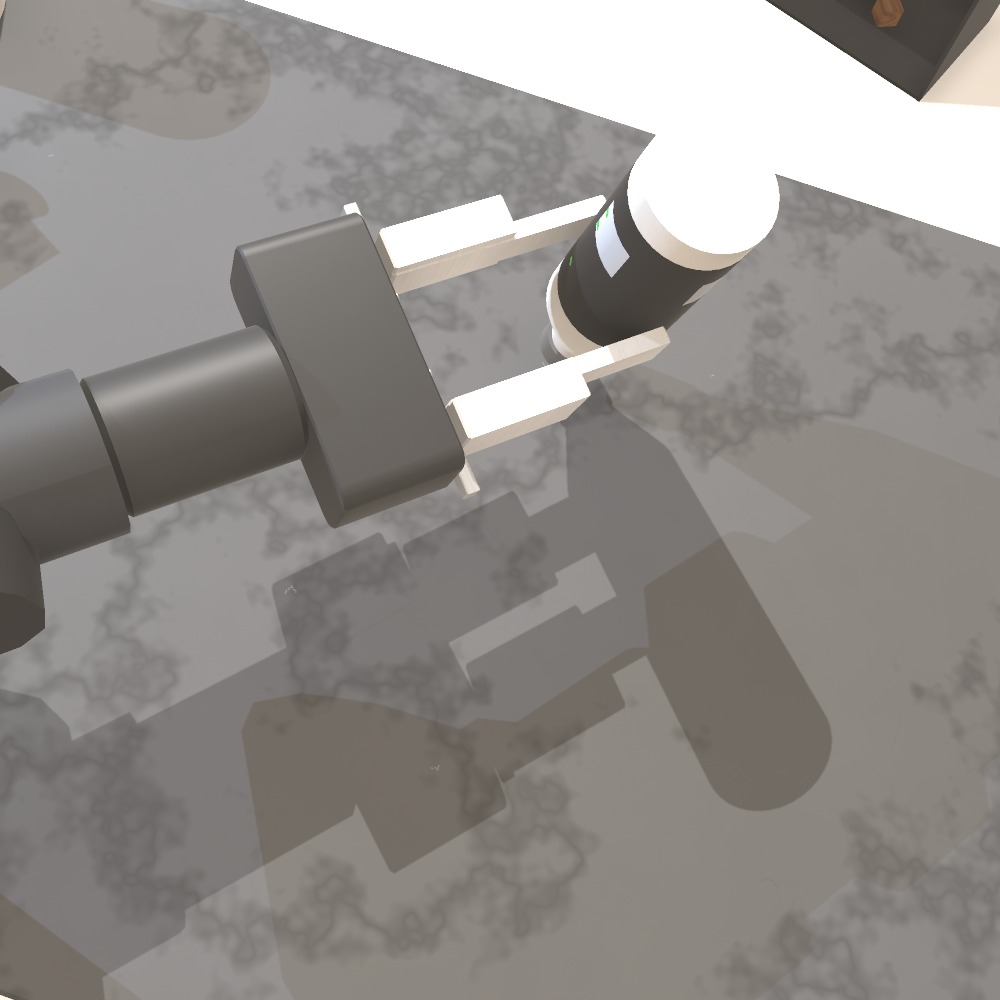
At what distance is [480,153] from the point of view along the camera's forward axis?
70.7 cm

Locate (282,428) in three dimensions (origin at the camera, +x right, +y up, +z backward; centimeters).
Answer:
(-8.3, 2.7, -48.3)

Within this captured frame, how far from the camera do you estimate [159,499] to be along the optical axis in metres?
0.48

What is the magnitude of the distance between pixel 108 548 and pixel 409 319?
0.626 ft

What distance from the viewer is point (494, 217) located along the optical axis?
1.749ft

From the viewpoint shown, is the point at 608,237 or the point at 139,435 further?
the point at 608,237

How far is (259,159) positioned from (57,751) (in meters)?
0.33

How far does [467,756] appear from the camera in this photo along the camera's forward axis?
573 millimetres

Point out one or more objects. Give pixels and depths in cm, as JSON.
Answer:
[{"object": "bottle", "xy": [661, 237], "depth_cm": 47.7}]

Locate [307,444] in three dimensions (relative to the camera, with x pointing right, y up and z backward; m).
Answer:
(-0.076, 0.022, -0.498)

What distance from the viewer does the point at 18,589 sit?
0.43 meters

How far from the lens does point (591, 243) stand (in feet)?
1.73

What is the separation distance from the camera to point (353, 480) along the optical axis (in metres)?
0.48

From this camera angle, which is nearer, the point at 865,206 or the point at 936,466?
the point at 936,466

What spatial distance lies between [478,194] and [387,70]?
97 mm

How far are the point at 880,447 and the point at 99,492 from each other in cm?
39.8

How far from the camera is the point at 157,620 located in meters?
0.58

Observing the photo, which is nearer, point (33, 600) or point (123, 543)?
point (33, 600)
